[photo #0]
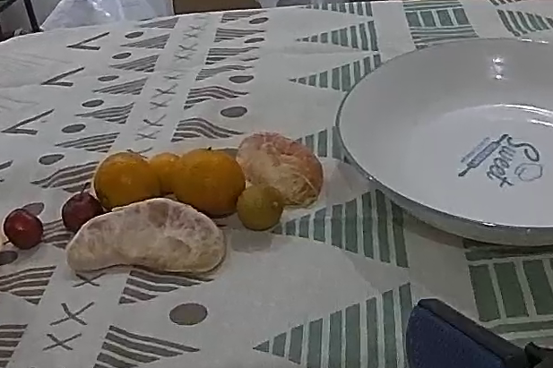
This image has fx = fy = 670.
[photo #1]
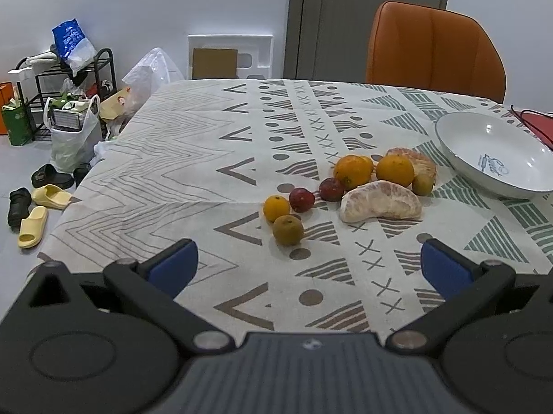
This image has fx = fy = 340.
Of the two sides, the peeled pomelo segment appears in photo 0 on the left.
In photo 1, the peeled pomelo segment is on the right.
